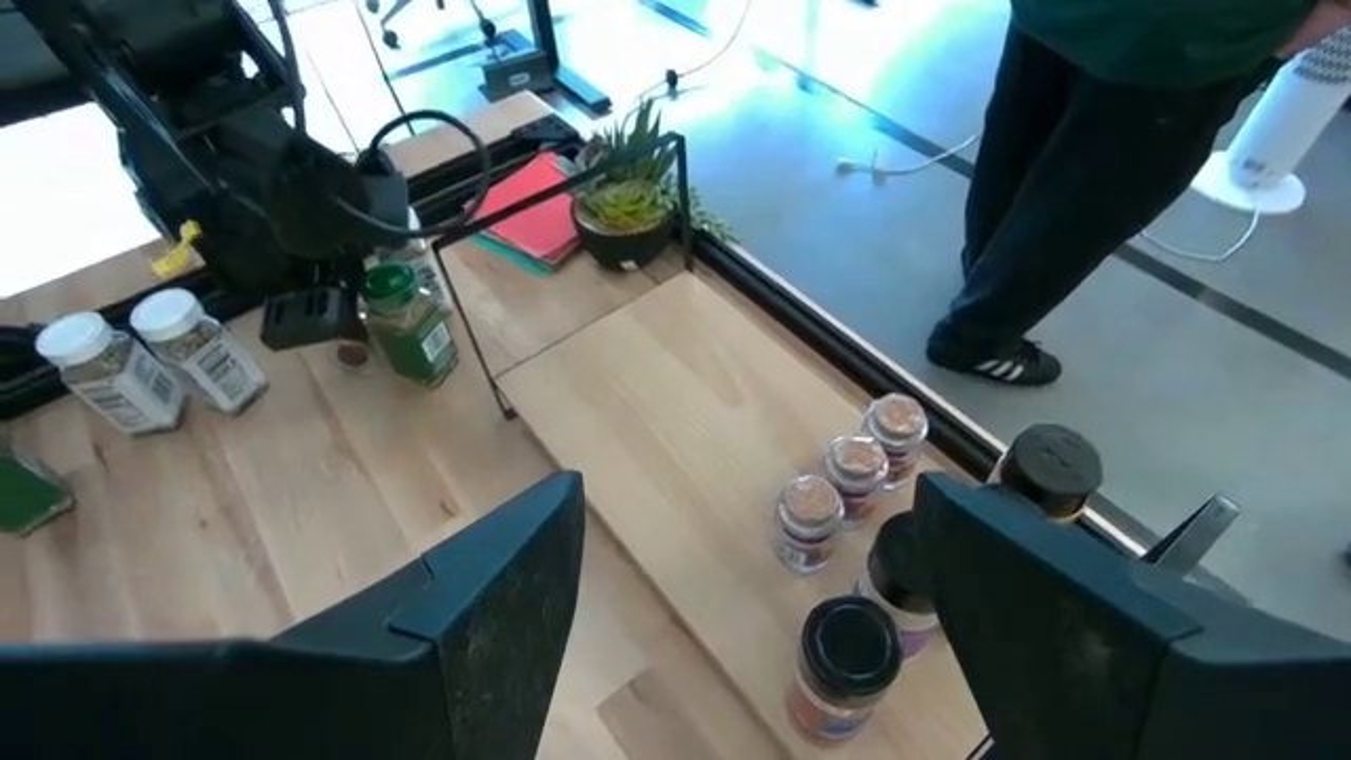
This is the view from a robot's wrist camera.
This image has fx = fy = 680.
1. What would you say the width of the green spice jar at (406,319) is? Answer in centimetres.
approx. 5.5 centimetres
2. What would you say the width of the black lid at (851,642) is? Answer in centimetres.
approx. 4.3 centimetres
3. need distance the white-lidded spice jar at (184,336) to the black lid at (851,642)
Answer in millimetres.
approx. 534 millimetres
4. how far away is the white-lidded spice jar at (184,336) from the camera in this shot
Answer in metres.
approx. 0.523 metres
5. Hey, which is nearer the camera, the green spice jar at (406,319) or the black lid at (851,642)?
the black lid
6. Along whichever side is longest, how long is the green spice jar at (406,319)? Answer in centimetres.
approx. 11.1 centimetres
